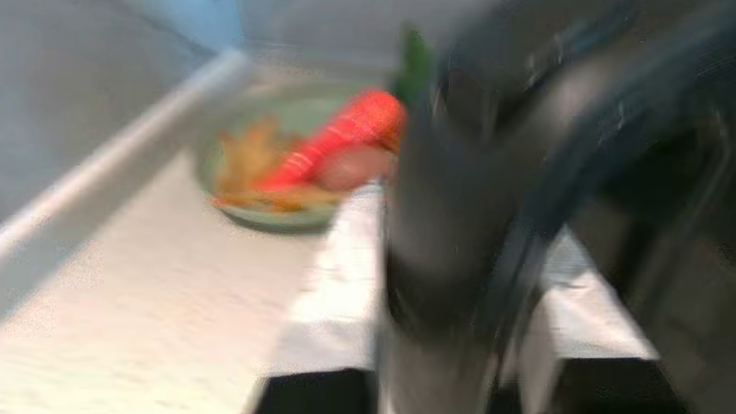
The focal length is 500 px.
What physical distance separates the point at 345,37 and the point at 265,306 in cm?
29.1

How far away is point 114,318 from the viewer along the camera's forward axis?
335 mm

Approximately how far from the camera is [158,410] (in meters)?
0.284

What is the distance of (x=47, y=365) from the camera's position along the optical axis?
312 mm

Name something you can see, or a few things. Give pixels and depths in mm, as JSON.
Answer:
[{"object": "green bowl", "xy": [269, 174], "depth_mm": 411}]

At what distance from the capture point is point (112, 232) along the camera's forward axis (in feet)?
1.311

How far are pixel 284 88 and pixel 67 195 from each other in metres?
0.219

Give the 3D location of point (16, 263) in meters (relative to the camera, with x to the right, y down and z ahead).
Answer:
(-0.248, 0.040, 0.367)

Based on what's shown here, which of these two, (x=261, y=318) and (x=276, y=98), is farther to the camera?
(x=276, y=98)

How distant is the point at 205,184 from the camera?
41.4cm

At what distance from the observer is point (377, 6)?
474 millimetres

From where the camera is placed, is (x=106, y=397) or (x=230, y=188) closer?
(x=106, y=397)

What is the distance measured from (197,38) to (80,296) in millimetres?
296

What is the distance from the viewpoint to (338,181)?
39.1 cm

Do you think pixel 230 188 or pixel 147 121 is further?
pixel 147 121

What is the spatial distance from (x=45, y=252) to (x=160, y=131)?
14.6 centimetres

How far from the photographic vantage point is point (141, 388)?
295mm

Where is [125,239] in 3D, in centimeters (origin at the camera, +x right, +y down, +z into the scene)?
(-18.3, 2.5, 39.1)
